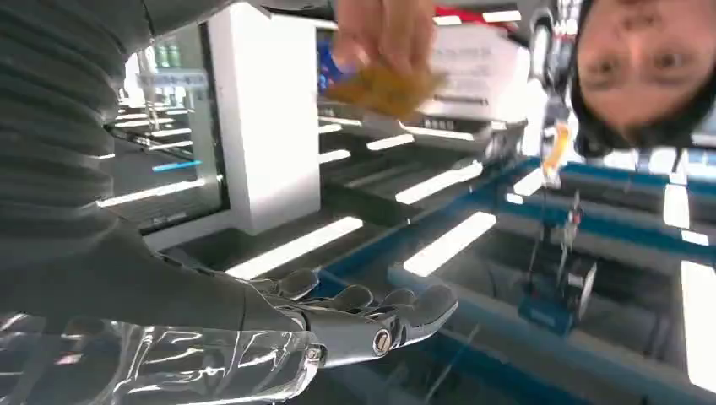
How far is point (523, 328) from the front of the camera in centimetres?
214.6

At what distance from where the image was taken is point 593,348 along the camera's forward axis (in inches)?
76.99

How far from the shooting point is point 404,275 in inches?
105.68

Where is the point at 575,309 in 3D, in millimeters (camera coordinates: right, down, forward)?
(1102, 529, 1842)

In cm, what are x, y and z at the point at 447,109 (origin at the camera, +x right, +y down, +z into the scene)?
(184.5, -200.6, 761.2)

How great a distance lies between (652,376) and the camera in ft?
5.870

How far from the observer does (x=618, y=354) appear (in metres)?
1.910

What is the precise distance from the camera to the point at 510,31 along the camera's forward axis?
302.5cm

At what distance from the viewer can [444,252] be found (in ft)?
10.281

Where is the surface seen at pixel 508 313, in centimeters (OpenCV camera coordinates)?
(92.5, 66.8, 224.0)

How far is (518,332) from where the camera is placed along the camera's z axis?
217.3 cm

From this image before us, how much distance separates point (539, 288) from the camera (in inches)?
78.88
